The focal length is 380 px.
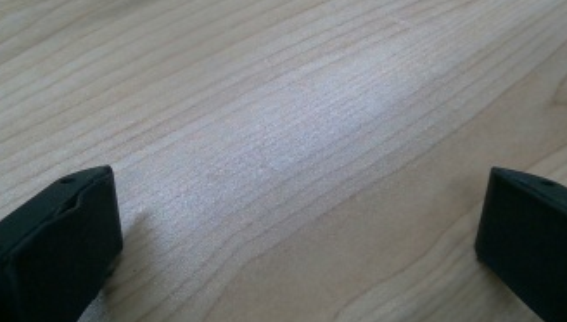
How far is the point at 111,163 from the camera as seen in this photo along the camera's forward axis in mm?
105

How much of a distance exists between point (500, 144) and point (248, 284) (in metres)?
0.084

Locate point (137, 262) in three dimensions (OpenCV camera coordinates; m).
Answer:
(-0.037, 0.026, 0.093)

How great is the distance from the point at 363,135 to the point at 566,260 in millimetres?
57

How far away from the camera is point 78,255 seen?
6.8 cm

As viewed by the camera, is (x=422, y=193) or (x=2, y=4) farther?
(x=2, y=4)

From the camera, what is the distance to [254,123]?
113mm

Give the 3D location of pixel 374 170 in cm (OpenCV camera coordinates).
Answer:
(2.6, 0.3, 10.9)

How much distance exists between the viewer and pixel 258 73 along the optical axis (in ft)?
0.399

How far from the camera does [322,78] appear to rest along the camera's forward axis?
122 millimetres

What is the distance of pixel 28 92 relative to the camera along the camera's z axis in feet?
0.372

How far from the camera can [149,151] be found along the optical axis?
0.107 meters

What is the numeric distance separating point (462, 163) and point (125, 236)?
9.6cm

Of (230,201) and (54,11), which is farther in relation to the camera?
(54,11)

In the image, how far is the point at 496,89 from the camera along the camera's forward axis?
12.4cm

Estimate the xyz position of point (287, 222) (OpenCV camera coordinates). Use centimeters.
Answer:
(0.1, 1.6, 10.0)

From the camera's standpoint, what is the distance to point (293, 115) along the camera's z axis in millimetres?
115

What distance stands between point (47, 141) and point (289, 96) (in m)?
0.074

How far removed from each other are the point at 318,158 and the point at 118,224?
2.24 inches

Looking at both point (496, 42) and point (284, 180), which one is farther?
point (496, 42)

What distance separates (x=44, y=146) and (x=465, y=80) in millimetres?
133
